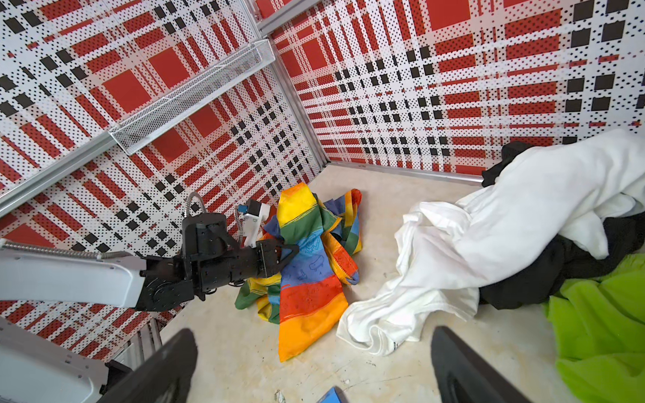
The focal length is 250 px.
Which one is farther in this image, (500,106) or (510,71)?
(500,106)

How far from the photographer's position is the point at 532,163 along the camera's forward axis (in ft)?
1.206

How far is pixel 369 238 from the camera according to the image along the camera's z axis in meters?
0.589

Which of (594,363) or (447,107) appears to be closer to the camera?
(594,363)

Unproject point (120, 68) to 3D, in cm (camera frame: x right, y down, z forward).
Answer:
(-47.5, -29.1, 57.5)

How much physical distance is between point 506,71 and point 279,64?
618 millimetres

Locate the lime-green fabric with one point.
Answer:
[615,323]

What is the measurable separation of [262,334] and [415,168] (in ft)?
1.900

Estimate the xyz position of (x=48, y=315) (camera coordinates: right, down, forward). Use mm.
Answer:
(-638, 248, 566)

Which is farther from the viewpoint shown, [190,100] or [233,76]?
[233,76]

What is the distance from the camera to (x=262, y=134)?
84.3 centimetres

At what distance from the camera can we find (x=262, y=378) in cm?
45.5

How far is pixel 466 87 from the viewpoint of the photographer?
51.3 cm

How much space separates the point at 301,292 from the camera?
0.506m

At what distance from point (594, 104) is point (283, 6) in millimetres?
678

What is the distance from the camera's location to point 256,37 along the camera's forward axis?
761 mm

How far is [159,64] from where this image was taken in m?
0.623

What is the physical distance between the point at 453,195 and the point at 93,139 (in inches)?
32.30
